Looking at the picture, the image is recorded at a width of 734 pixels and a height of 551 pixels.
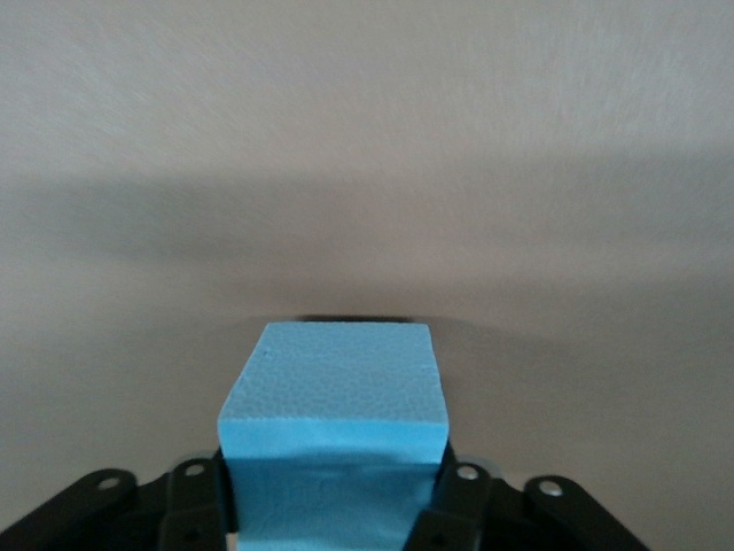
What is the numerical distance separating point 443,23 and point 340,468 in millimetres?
132

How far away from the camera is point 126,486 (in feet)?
0.351

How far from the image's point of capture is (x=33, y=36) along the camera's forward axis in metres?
0.146

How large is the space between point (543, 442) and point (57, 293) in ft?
0.668

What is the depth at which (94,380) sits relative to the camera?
182 millimetres

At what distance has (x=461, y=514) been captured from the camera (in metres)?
0.093

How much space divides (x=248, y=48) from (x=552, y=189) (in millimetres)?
108

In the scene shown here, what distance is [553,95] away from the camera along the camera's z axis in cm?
13.4

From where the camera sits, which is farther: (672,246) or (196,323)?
(196,323)

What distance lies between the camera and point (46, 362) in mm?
181

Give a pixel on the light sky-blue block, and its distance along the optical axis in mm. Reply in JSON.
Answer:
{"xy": [333, 426], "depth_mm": 117}

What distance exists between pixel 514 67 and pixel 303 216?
8.2 cm

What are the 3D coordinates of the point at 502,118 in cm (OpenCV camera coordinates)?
(4.1, -5.0, 13.8)

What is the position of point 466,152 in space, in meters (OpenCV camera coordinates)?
(0.031, -0.041, 0.142)

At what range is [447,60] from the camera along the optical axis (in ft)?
0.437

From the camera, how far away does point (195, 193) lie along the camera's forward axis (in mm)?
157

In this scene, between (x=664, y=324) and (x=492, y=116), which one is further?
(x=664, y=324)

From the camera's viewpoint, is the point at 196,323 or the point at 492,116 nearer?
the point at 492,116
